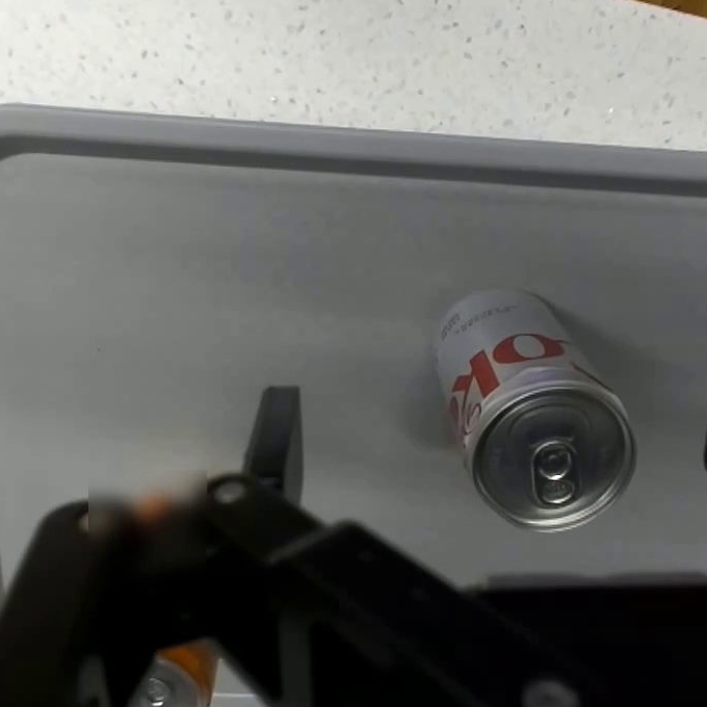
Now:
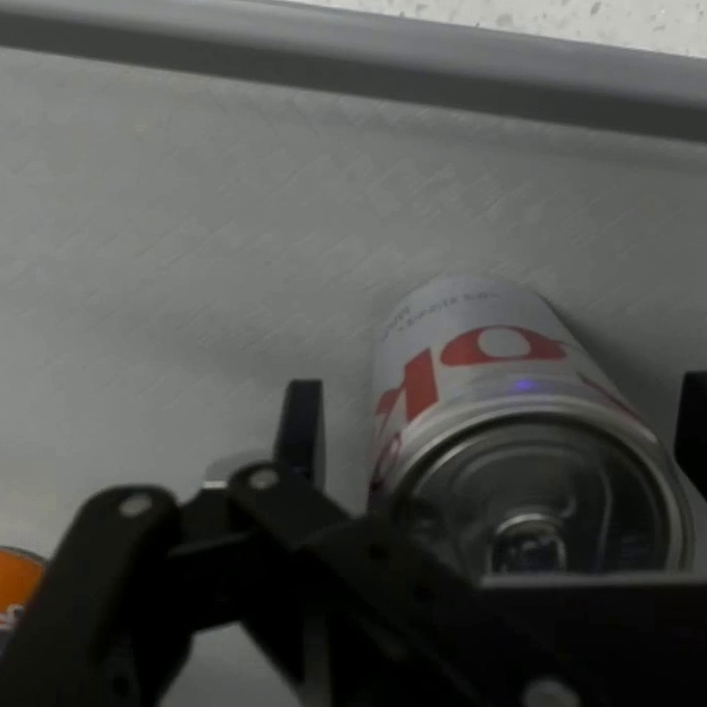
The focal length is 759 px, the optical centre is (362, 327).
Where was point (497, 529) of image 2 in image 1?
[536, 450]
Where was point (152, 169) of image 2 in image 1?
[280, 234]
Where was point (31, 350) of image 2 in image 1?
[201, 356]
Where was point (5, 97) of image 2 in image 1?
[181, 194]
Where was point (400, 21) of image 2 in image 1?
[445, 138]
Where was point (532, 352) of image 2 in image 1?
[546, 352]
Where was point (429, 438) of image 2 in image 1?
[497, 408]
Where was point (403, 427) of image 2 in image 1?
[481, 401]
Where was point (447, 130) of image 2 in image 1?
[474, 195]
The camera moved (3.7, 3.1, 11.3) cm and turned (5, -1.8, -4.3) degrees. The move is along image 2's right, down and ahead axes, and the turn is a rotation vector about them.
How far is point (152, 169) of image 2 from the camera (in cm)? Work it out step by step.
Same point in image 1: (280, 234)
Lens distortion: small
Without the rotation = (280, 234) rotated by (-5, 1.8, 4.3) degrees = (309, 296)
Disparity in x = 309 − 152 = 157 px
Pixels from centre = 309 − 362 = -53 px
Depth = (focal length × move right − pixels from centre × move ahead) ÷ disparity = (759 × 3.7 − (-53) × 11.3) ÷ 157 = (2808.3 − (-598.9)) ÷ 157 = 3407.2 ÷ 157 = 21.7 cm
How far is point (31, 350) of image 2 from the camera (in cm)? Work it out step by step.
Same point in image 1: (201, 356)
Lens distortion: small
Without the rotation = (201, 356) rotated by (-5, 1.8, 4.3) degrees = (221, 411)
Disparity in x = 221 − 31 = 190 px
Pixels from centre = 221 − 362 = -141 px
Depth = (focal length × move right − pixels from centre × move ahead) ÷ disparity = (759 × 3.7 − (-141) × 11.3) ÷ 190 = (2808.3 − (-1593.3)) ÷ 190 = 4401.6 ÷ 190 = 23.2 cm
